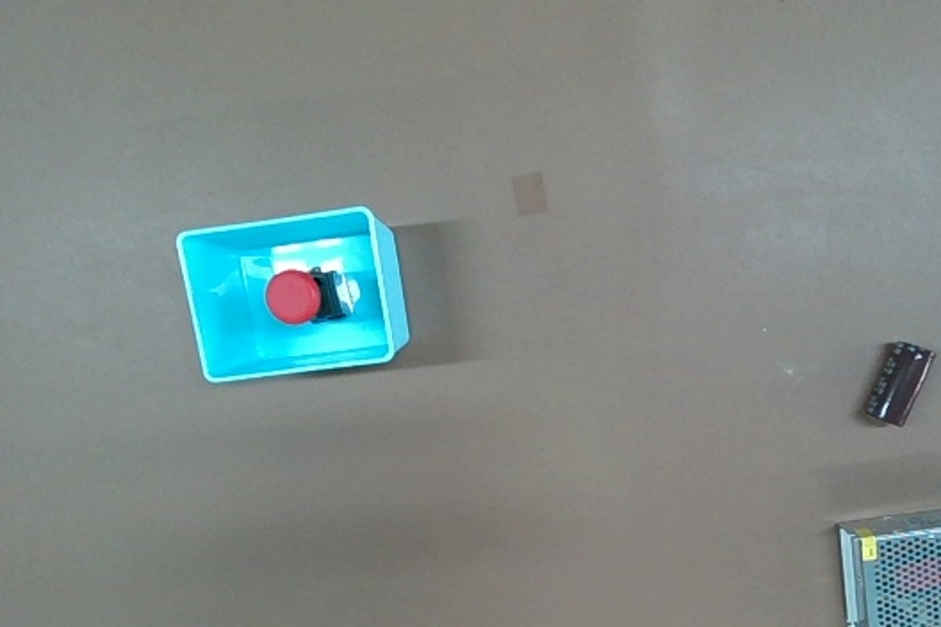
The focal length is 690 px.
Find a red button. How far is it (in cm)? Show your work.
Pixel: (293, 294)
Edges: (293, 269), (293, 325)
Span in the image = 325 - 269 = 56 px
True span ≈ 3.9 cm
Distance from the camera = focal length × true span / span in the image = 690 × 3.9 / 56 = 48.1 cm
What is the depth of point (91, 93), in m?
0.541
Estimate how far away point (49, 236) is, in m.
0.563
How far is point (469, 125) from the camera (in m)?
0.530
